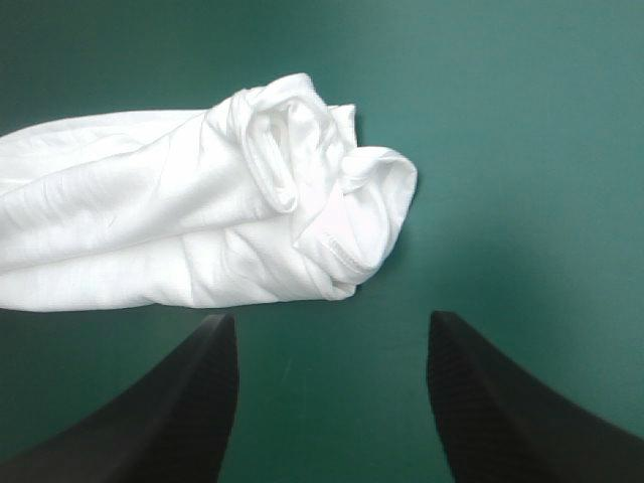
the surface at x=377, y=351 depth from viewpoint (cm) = 27.8
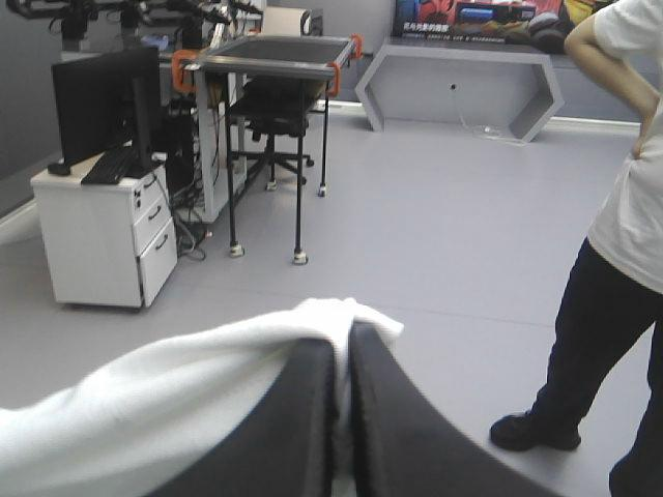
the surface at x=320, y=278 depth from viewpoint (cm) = 257.9
